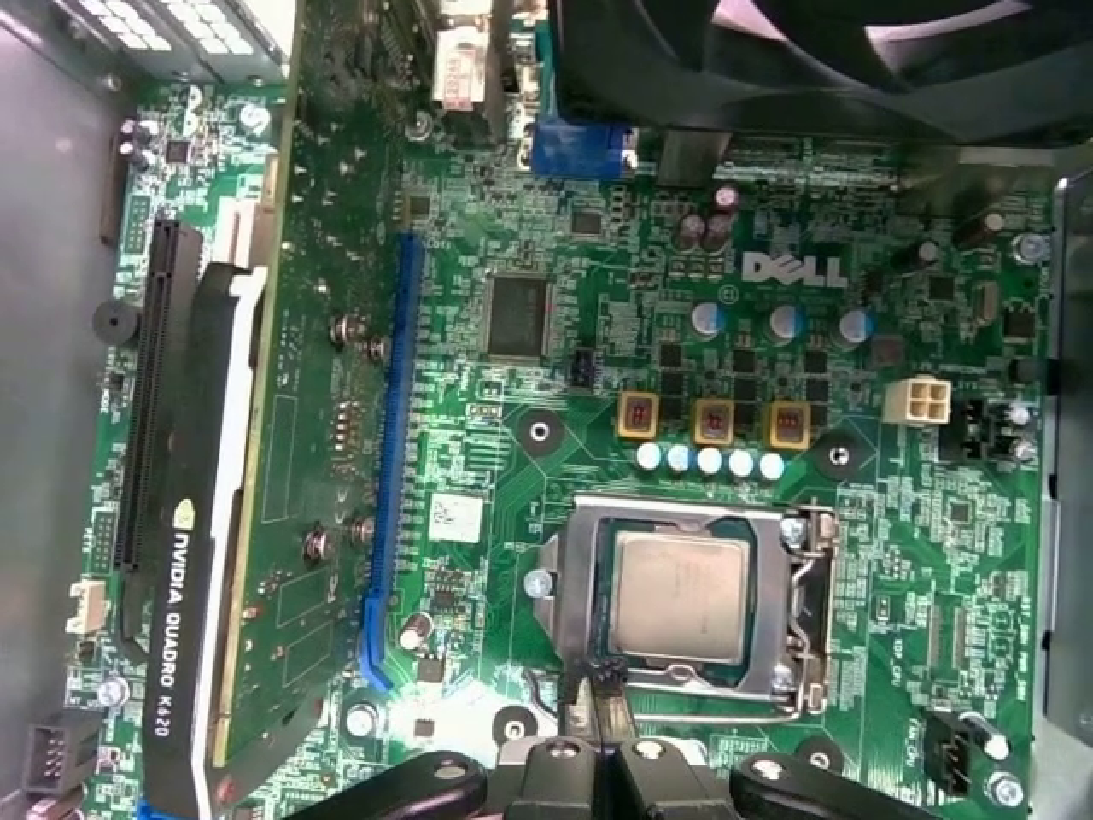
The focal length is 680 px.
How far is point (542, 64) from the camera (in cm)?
15.4
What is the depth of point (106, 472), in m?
0.18
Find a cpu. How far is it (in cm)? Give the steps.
Position in the image: (683, 591)
Edge pixels: (611, 592), (746, 601)
Apparent size = sqrt((746 - 611)^2 + (601 - 592)^2) = 135 px
Real size: about 3.2 cm
Distance from the camera = focal length * real size / apparent size = 680 * 3.2 / 135 = 16.1 cm
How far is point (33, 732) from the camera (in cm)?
16.4
